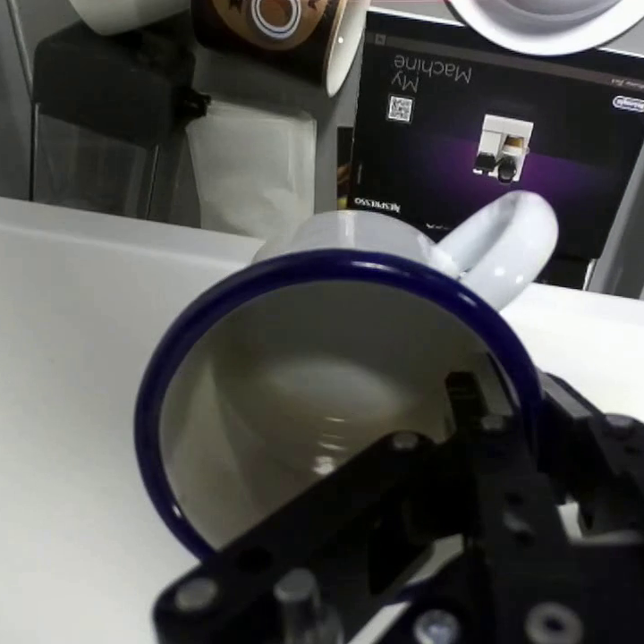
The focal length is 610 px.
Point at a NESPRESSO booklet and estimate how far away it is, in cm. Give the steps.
Position in the image: (487, 119)
Opposite edges: (355, 127), (629, 175)
Size in the image = √((629 − 355)² + (175 − 127)²) = 278 px
Actual size ≈ 20.7 cm
Distance from the camera = focal length × actual size ÷ size in the image = 610 × 20.7 ÷ 278 = 45.4 cm
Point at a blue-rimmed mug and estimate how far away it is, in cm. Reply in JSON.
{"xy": [305, 359], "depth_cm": 19.7}
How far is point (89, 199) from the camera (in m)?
0.477
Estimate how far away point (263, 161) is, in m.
0.469
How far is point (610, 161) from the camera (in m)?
0.447
